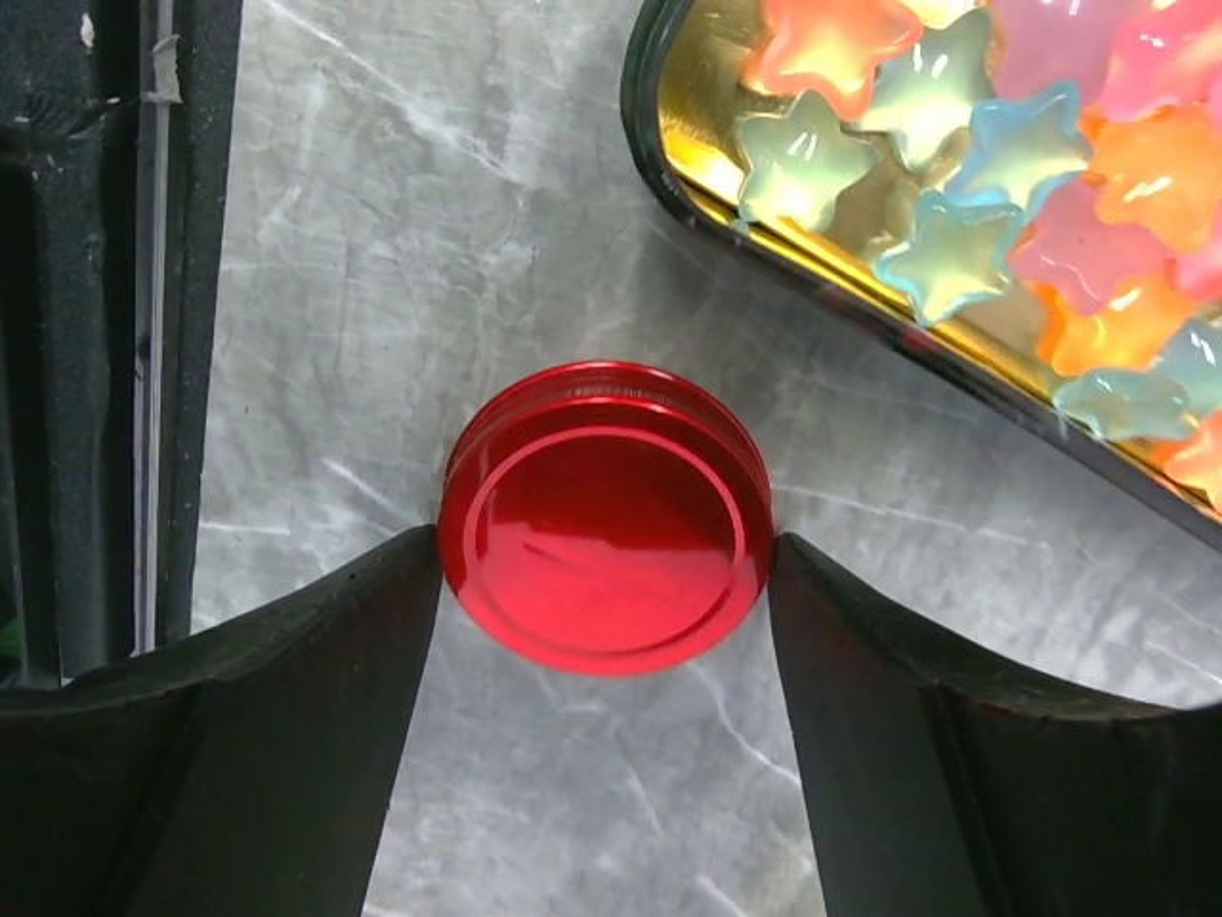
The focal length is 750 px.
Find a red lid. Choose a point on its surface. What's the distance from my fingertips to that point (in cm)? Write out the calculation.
Where the fingertips would meet: pixel (599, 549), depth ≈ 14.9 cm
Red lid: pixel (604, 526), depth ≈ 13.5 cm
Ahead = object depth - fingertip depth = 13.5 - 14.9 = -1.4 cm
Right of the fingertips ≈ 0.1 cm
Down from the fingertips ≈ -0.6 cm
Distance = √(ahead² + right² + down²) = √((-1.4)² + 0.1² + (-0.6)²) = 1.5 cm
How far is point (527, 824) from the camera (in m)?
0.193
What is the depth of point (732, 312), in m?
0.132
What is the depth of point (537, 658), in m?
0.149
